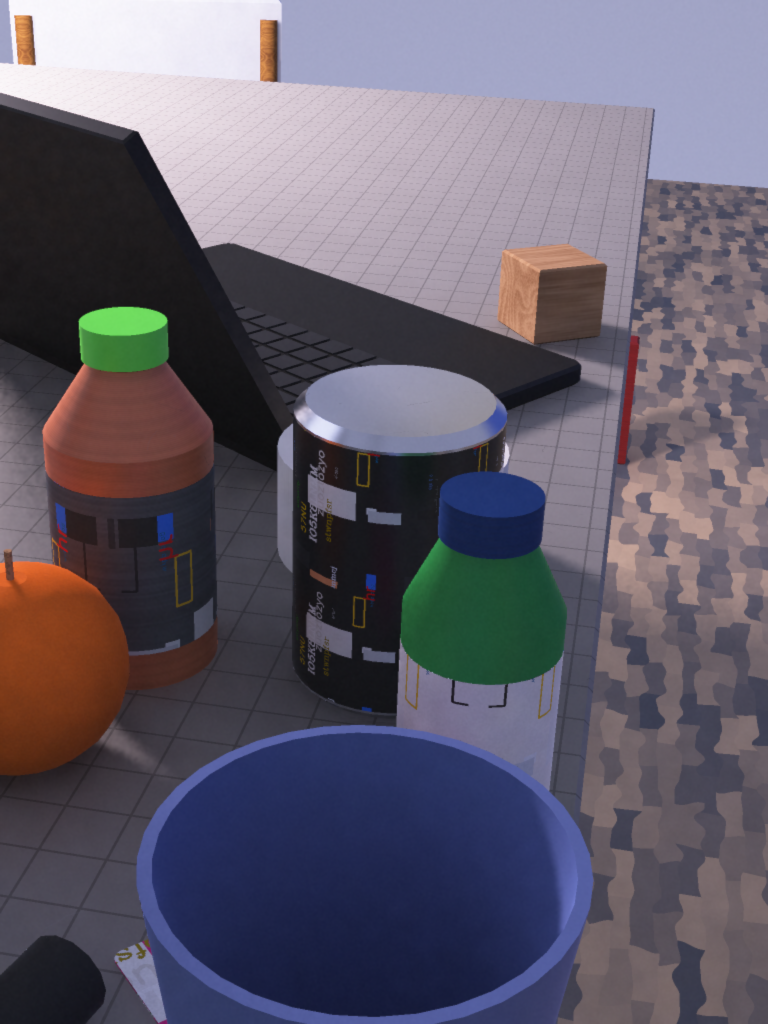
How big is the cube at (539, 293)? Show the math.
Actual span ≈ 6.5 cm
Edge pixels: (499, 290), (603, 298)
Apparent span = √((603 − 499)² + (298 − 290)²) = 104 px
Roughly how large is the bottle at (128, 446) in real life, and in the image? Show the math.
Actual span ≈ 13.8 cm
Edge pixels: (124, 307), (135, 689)
Apparent span = √((135 − 124)² + (689 − 307)²) = 382 px
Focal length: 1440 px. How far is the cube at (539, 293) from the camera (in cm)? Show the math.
Depth = focal length × actual span ÷ apparent span = 1440 × 6.5 ÷ 104 = 90.0 cm
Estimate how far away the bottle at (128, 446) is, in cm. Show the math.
Depth = focal length × actual span ÷ apparent span = 1440 × 13.8 ÷ 382 = 52.0 cm
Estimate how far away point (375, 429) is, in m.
0.471
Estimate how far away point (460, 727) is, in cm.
41.5
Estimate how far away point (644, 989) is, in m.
1.552
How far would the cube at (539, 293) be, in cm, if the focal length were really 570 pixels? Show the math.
Depth = focal length × actual span ÷ apparent span = 570 × 6.5 ÷ 104 = 35.6 cm
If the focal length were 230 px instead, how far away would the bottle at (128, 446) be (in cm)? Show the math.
Depth = focal length × actual span ÷ apparent span = 230 × 13.8 ÷ 382 = 8.3 cm
